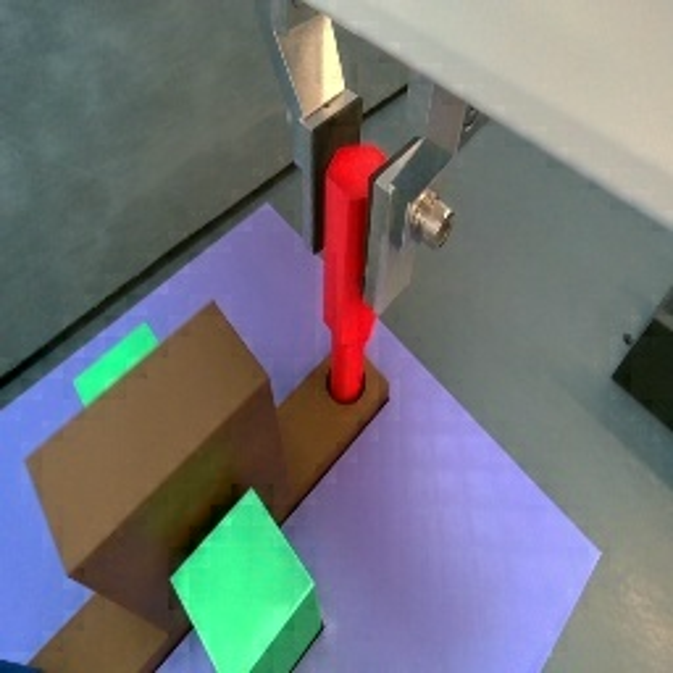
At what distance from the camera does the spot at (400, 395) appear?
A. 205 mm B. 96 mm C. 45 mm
A.
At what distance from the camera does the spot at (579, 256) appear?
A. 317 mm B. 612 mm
A.
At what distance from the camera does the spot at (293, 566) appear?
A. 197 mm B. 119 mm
B.
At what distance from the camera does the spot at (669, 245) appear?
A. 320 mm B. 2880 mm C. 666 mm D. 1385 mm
A.
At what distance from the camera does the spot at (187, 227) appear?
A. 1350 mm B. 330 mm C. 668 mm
B.
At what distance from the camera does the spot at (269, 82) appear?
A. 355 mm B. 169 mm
A.
